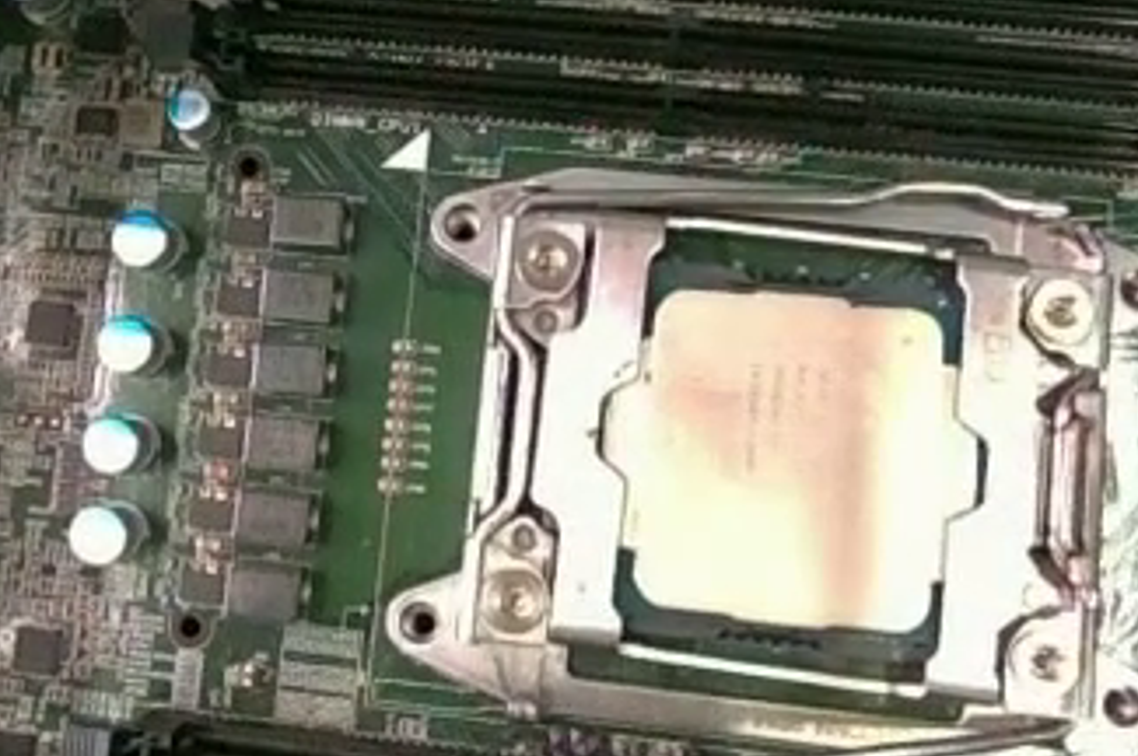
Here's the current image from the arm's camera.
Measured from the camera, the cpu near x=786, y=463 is 19 centimeters away.
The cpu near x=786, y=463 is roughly 5 centimeters across.
